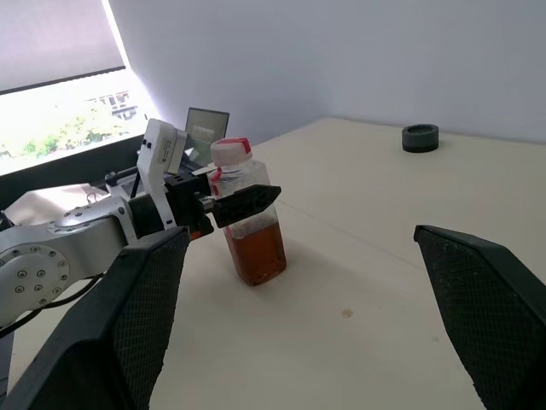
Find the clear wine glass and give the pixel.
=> No clear wine glass in view
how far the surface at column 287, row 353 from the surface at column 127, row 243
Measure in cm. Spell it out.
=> Seventeen centimetres
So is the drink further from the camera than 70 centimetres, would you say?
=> No
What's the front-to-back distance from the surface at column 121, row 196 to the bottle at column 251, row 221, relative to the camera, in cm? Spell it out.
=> Five centimetres
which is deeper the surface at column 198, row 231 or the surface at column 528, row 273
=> The surface at column 198, row 231
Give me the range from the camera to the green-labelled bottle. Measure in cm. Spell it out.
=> Not found
